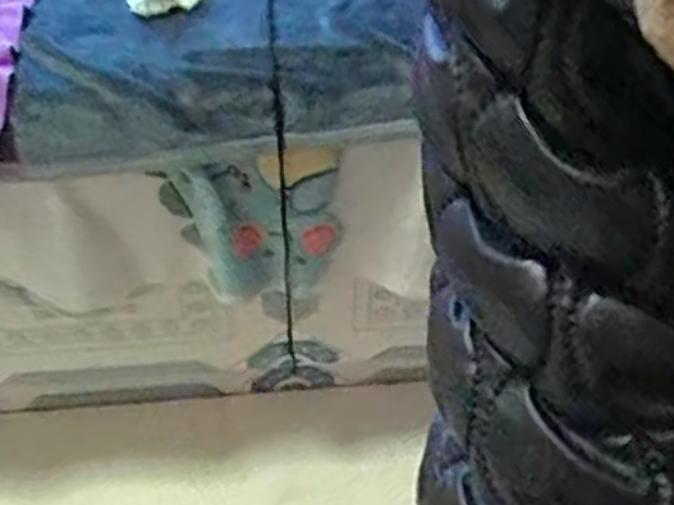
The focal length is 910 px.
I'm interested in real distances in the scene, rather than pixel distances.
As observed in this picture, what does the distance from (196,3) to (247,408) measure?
0.56 metres

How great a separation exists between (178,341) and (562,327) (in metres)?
0.83

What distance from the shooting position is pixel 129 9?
80.3cm

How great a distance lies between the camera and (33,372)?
104.7cm

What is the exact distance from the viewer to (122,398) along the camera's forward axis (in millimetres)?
1168

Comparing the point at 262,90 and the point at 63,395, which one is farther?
the point at 63,395

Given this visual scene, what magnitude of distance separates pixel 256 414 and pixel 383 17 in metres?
0.57

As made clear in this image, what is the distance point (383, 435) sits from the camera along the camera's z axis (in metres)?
1.14

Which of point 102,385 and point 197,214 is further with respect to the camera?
point 102,385

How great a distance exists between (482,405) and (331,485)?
2.913ft

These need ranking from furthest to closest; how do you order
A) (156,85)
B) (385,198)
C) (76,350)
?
(76,350)
(385,198)
(156,85)

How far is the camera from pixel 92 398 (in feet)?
3.83

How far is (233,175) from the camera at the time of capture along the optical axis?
31.46 inches

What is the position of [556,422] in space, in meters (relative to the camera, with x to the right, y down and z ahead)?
(0.055, 0.042, 0.228)

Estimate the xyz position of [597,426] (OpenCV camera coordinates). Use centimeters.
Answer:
(6.3, 4.2, 22.2)

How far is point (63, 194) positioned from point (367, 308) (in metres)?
0.37

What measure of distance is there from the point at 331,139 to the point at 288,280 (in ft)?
0.56

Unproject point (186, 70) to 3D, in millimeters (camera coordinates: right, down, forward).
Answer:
(-126, -151, 756)

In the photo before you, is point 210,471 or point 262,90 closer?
point 262,90

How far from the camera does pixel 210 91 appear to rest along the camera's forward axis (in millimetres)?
752

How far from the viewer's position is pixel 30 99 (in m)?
0.72

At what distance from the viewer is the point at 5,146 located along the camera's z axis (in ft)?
2.35

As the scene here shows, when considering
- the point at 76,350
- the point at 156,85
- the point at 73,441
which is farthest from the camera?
the point at 73,441
